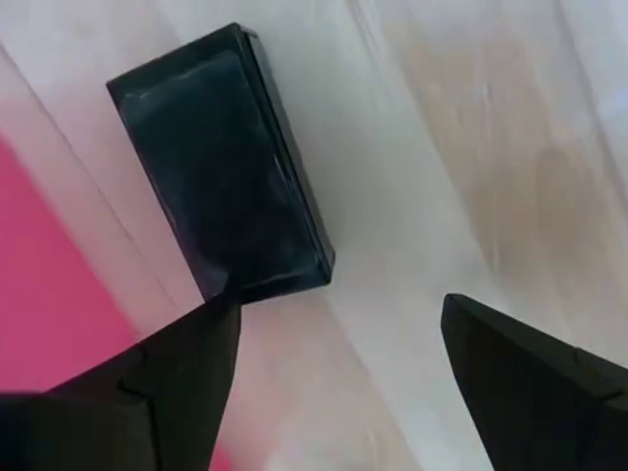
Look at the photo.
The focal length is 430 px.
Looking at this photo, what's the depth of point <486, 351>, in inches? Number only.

3.4

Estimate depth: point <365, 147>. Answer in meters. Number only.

0.106

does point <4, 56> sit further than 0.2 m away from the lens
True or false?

false

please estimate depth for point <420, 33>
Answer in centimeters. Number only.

9.6

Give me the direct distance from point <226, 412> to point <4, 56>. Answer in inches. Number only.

4.9

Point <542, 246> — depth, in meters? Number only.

0.108

